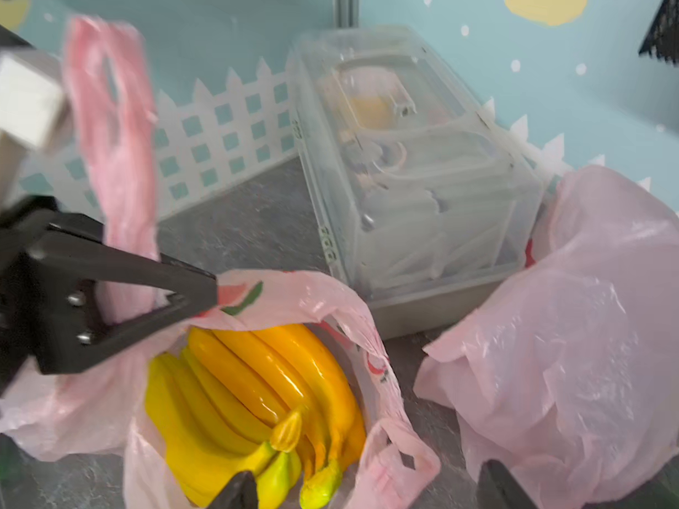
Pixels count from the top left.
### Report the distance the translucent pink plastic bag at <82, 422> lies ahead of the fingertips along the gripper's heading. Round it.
roughly 10 cm

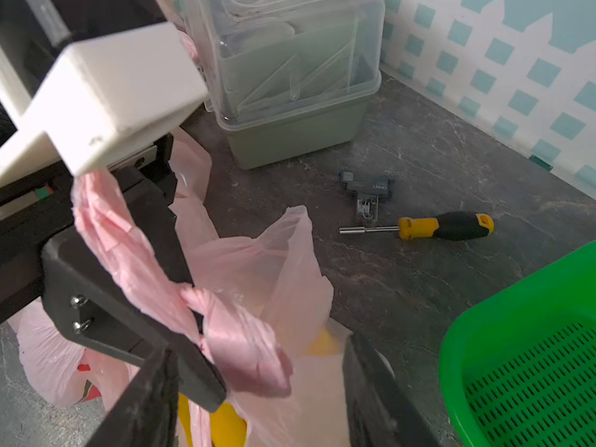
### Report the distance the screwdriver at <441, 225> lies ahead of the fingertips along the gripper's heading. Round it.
roughly 30 cm

